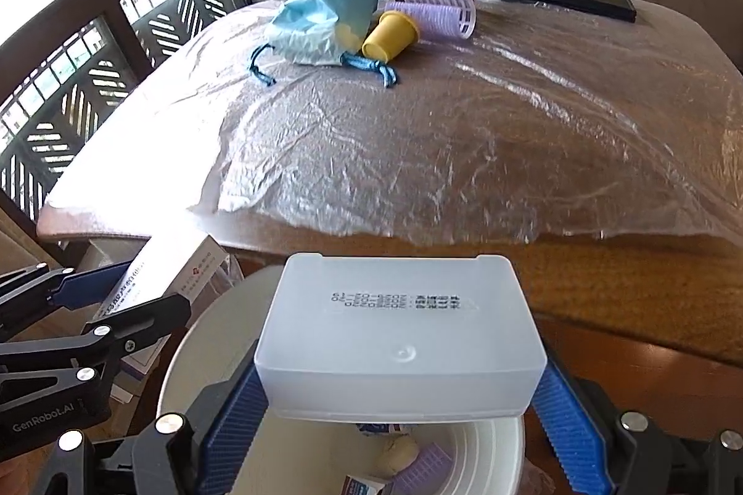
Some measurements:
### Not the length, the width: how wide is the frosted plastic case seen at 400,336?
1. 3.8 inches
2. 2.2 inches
2.

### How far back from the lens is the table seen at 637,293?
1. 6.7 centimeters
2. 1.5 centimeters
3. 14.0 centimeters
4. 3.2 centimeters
3.

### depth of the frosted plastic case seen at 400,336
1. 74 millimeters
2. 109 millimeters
2.

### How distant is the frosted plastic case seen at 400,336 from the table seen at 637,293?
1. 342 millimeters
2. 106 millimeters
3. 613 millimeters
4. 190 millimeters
2.

